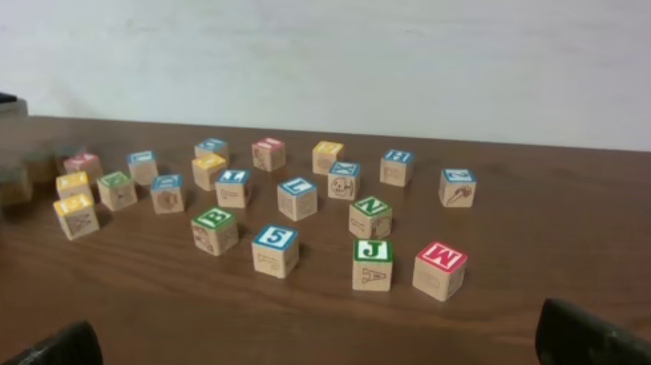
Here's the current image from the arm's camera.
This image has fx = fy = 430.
Which of these two is further from the camera: the spot at pixel [125, 162], the spot at pixel [284, 307]?
A) the spot at pixel [284, 307] B) the spot at pixel [125, 162]
B)
Which of these two is further from the camera: the spot at pixel [537, 74], the spot at pixel [447, 187]?
A) the spot at pixel [447, 187] B) the spot at pixel [537, 74]
B)
Which of these two is further from the camera: the spot at pixel [247, 110], the spot at pixel [625, 203]?
A) the spot at pixel [247, 110] B) the spot at pixel [625, 203]
A)
